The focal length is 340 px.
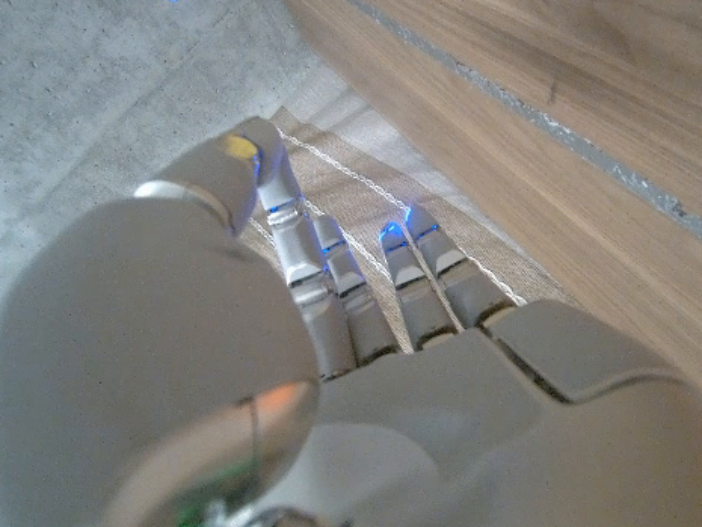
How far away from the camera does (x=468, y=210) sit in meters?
0.54

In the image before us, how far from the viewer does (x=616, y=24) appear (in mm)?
168

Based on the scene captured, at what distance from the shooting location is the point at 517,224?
1.370 ft

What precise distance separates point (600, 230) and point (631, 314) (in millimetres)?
100

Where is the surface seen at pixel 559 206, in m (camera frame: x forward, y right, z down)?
(0.310, 0.200, -0.050)

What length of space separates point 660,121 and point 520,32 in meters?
0.11

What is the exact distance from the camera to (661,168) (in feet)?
0.63

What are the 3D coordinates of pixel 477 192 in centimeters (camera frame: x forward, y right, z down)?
(47.5, 18.3, -9.3)

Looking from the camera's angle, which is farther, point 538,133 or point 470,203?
point 470,203

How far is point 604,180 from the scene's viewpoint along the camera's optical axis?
23.9 centimetres

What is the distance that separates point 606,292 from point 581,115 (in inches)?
7.42

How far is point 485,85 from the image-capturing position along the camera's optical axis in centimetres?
30.1

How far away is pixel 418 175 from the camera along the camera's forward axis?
1.991 feet

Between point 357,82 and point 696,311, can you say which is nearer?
point 696,311

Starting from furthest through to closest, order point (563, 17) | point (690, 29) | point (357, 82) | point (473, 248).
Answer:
1. point (357, 82)
2. point (473, 248)
3. point (563, 17)
4. point (690, 29)

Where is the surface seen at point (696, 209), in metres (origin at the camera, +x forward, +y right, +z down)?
(0.186, 0.205, -0.030)

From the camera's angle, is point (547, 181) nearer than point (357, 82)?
Yes

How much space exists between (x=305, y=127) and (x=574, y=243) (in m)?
0.61

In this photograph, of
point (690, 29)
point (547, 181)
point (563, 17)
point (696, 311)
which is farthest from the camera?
point (547, 181)

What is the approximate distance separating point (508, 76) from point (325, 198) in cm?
45.2

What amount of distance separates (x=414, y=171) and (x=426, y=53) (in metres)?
0.26

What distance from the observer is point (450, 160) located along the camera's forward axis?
491 millimetres

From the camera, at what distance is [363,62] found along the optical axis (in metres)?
0.57
